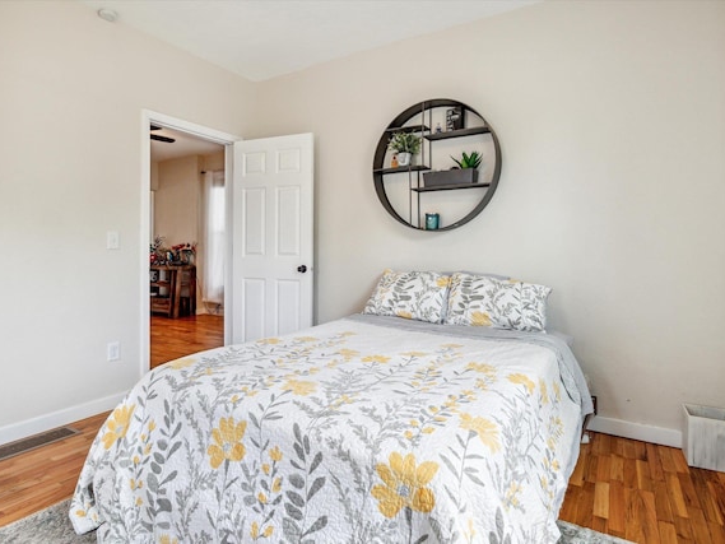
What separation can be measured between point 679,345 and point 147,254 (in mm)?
3455

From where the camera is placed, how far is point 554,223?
2.63 metres

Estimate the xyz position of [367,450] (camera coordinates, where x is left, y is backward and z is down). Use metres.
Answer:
(-0.01, -1.08, 0.45)

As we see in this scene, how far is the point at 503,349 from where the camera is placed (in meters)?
1.90

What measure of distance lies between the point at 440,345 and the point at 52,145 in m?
2.57

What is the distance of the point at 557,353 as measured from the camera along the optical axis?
1.99 m

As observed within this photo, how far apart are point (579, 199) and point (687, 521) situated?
1.67 metres

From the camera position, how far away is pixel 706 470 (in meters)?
2.06

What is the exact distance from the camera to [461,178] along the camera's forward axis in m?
2.80

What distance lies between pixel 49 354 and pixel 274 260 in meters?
1.61

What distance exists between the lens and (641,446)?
7.74ft

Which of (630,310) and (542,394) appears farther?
(630,310)

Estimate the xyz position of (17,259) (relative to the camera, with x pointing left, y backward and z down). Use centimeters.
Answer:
(197, -248, -7)

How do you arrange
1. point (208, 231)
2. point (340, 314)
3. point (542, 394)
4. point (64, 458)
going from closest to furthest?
point (542, 394) → point (64, 458) → point (340, 314) → point (208, 231)

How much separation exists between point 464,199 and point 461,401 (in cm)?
192

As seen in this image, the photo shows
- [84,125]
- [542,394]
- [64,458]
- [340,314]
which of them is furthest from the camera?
[340,314]

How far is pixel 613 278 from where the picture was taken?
2.46 meters

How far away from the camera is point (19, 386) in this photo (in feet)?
8.30

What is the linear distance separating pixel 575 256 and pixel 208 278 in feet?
18.1

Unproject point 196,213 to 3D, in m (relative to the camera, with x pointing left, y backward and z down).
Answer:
(2.56, -6.67, -0.91)

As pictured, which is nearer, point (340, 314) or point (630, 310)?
point (630, 310)

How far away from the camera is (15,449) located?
2.37 meters

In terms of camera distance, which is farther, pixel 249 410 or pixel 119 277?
pixel 119 277
